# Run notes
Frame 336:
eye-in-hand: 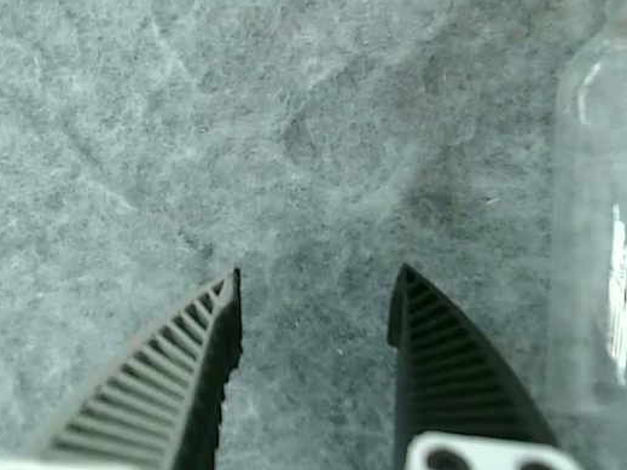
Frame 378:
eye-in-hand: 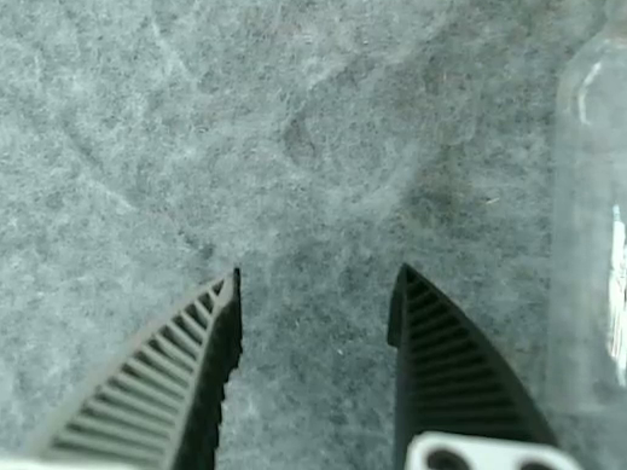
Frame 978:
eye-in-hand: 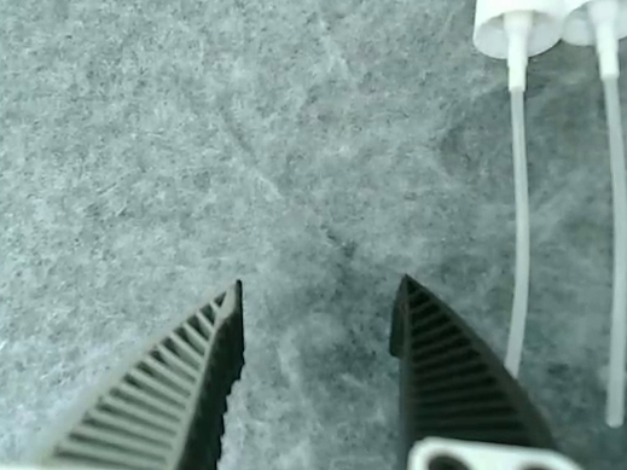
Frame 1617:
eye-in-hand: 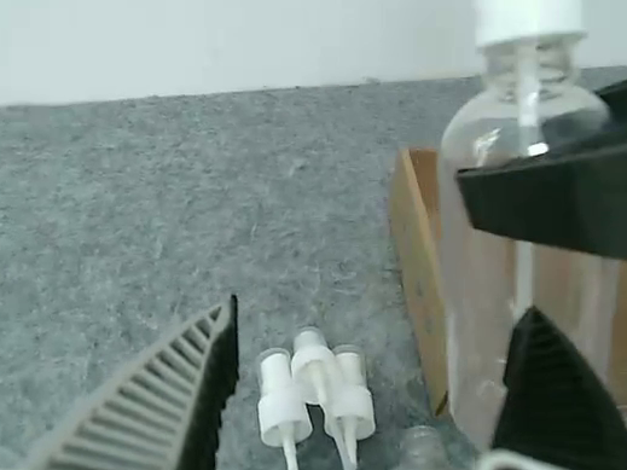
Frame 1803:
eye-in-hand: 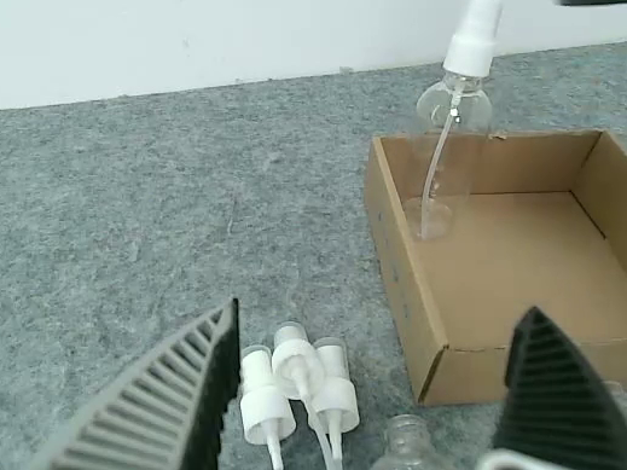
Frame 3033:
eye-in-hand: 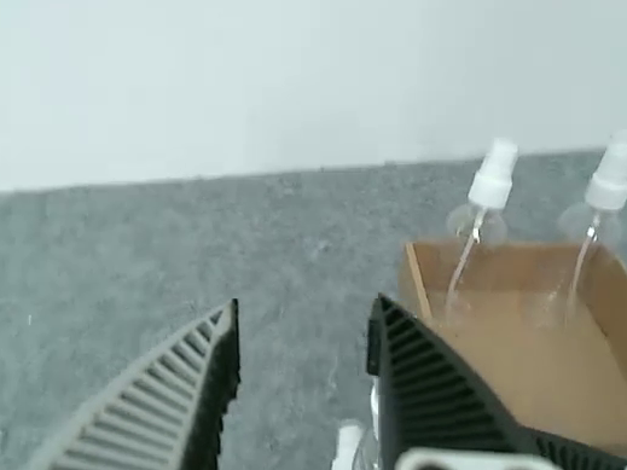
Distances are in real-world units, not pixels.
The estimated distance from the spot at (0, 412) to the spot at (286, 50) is forty-one centimetres.
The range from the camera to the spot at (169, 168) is sixty-four centimetres.
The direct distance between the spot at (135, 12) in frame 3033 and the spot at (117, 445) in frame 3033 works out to fifty centimetres.
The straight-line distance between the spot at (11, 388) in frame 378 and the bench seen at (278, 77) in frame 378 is eleven centimetres.
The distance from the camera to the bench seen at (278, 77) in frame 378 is sixteen centimetres.
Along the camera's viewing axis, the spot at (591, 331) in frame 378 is thirteen centimetres out.
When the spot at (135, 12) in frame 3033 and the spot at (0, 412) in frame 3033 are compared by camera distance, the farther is the spot at (135, 12) in frame 3033.
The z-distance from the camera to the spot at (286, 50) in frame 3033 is fifty-four centimetres.
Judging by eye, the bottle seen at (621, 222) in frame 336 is fourteen centimetres from the camera.
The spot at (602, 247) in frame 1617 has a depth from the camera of nine centimetres.
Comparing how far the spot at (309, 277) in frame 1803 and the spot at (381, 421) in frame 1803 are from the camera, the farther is the spot at (309, 277) in frame 1803.
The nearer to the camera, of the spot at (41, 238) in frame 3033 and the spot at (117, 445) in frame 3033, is the spot at (117, 445) in frame 3033.
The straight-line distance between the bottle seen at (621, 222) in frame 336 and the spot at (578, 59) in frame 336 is five centimetres.
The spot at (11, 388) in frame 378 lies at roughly fifteen centimetres from the camera.
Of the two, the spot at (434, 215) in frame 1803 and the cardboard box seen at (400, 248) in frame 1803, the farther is the spot at (434, 215) in frame 1803.
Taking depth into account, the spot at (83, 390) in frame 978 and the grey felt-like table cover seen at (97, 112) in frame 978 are eight centimetres apart.
